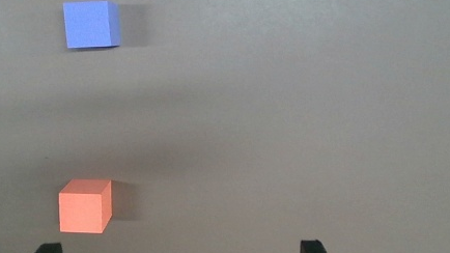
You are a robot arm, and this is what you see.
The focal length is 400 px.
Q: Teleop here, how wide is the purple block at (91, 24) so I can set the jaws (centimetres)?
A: Around 7.4 centimetres across.
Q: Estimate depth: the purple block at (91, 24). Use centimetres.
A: That's 52.9 centimetres.
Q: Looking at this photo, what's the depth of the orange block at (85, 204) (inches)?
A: Roughly 22.5 inches.
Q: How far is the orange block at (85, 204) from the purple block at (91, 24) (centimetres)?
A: It comes to 25.4 centimetres.
